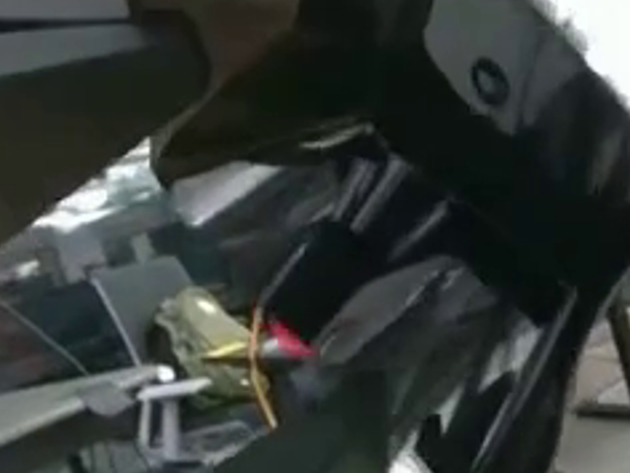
From this vantage point, how far off is pixel (100, 439)? Measure in cm. Return JSON. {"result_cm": 104.8}
Does pixel (132, 287) lie beyond 690 centimeters of the camera? Return JSON. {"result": false}
What's the camera's distance to pixel (521, 452)? Measure in cm. Return JSON. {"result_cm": 11.4}
At what distance from the camera does pixel (391, 81) appear? Measure in cm. Return JSON. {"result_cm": 13.0}
does pixel (348, 62) sit further than 20 centimeters away from the lens
Return JSON. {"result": false}
What's the camera depth reading for pixel (521, 225)? Measure in cm. Return JSON. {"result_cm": 11.8}
Estimate depth: pixel (439, 351). Measure in cm. Return JSON. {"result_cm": 13.2}
Judging from the image, how far is pixel (132, 287) from pixel (100, 439)? Measure in cm. Return JSON. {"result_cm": 232.9}
